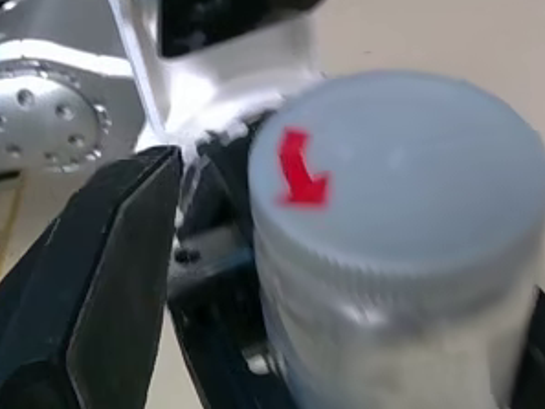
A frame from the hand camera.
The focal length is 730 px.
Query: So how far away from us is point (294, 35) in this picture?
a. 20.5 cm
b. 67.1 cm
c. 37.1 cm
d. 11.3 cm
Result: a
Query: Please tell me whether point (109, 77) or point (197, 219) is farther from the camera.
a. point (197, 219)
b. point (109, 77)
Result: b
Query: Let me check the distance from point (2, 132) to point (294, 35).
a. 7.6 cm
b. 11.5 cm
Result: b
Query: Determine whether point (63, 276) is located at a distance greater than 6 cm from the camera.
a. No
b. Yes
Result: b
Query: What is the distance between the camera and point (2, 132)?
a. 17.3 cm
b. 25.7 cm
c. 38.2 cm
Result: b
